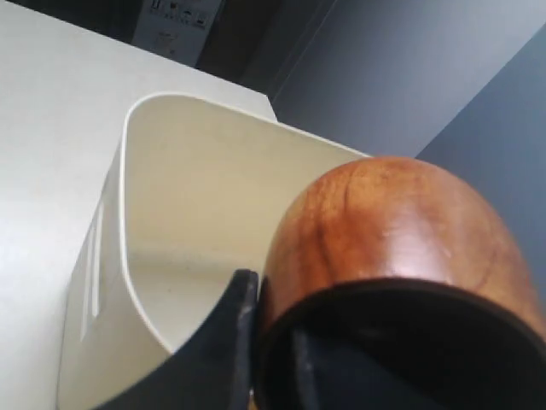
Q: What's the camera's distance to the wooden cup at <392, 231>? Reply in plain English.
A: Looks like 8.6 cm.
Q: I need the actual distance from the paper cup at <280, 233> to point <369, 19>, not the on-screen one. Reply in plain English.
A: This image doesn't seem to have a paper cup in it.
